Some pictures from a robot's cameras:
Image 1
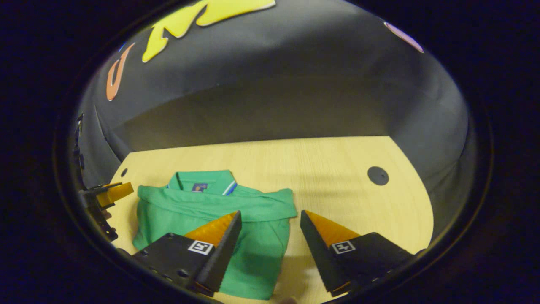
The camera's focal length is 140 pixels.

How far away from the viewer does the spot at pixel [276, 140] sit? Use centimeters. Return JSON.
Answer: {"value_cm": 34.6}
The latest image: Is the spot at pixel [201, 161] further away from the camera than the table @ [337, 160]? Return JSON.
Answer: {"value": true}
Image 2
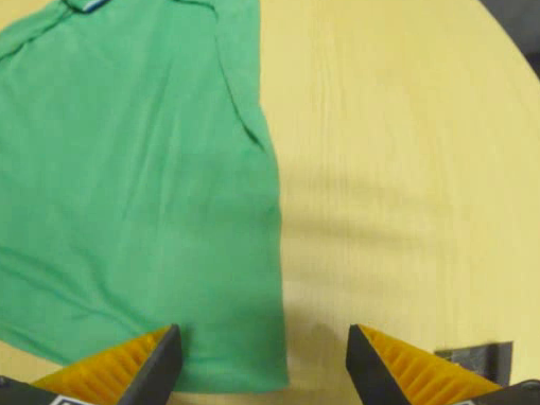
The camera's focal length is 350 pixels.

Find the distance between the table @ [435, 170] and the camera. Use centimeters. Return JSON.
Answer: {"value_cm": 22.7}
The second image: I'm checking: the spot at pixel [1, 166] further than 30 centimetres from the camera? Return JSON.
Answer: {"value": false}
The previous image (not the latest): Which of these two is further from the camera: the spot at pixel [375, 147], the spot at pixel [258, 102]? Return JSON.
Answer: {"value": "spot at pixel [375, 147]"}
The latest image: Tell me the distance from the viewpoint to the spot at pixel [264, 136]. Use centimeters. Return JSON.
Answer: {"value_cm": 22.0}
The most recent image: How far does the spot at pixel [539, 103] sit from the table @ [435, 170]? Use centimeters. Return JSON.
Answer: {"value_cm": 24.0}
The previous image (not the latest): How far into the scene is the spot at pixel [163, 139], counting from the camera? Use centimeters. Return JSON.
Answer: {"value_cm": 32.8}
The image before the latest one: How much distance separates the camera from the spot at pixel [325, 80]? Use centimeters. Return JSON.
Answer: {"value_cm": 18.7}
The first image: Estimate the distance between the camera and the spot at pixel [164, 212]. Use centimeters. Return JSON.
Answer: {"value_cm": 19.0}
